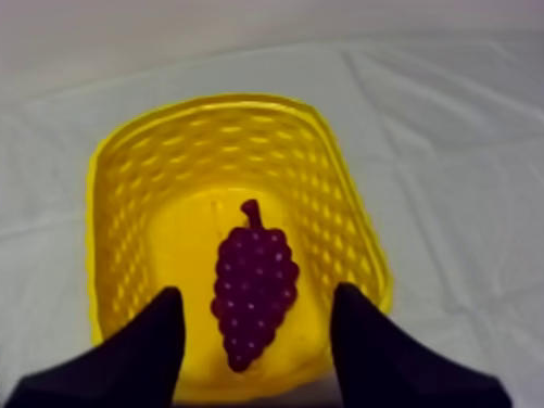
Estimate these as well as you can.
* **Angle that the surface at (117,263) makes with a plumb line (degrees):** 7
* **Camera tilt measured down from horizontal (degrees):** 58
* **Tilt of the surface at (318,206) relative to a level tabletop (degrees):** 72
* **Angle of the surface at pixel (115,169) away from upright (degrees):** 5
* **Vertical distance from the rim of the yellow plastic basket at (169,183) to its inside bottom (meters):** 0.105
